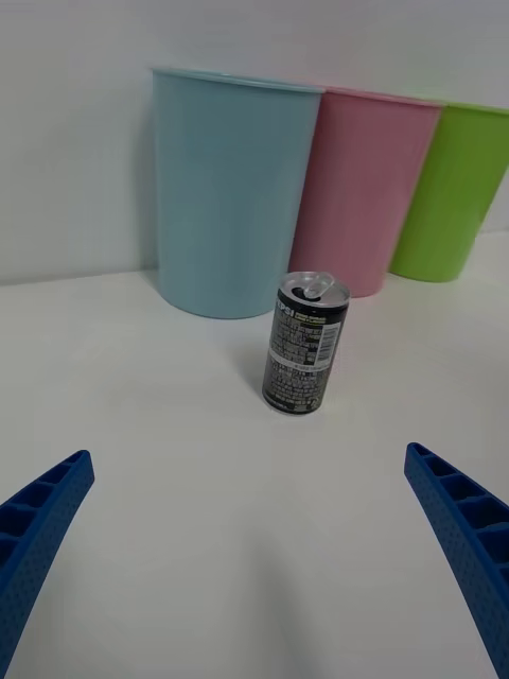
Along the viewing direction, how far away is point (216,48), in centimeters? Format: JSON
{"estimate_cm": 44.0}

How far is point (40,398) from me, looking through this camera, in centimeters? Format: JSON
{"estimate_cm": 32.2}

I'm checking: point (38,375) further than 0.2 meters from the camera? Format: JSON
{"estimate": true}

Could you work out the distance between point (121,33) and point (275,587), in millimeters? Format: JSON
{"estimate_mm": 481}

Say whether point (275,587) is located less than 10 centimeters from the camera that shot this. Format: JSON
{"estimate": false}

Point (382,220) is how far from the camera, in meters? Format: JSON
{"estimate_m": 0.478}

